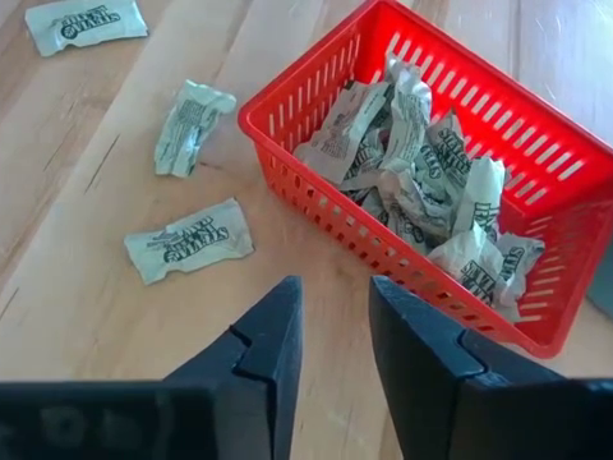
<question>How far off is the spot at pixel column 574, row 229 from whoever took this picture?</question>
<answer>19.1cm</answer>
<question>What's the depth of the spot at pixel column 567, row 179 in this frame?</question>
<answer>20.7cm</answer>
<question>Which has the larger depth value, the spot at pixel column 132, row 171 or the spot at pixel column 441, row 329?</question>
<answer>the spot at pixel column 132, row 171</answer>
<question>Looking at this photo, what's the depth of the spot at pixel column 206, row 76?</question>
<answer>23.6cm</answer>
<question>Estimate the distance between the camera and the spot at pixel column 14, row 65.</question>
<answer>21.8cm</answer>
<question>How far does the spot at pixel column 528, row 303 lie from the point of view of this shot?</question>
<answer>17.4cm</answer>
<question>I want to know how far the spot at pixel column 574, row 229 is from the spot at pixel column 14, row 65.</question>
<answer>29.3cm</answer>
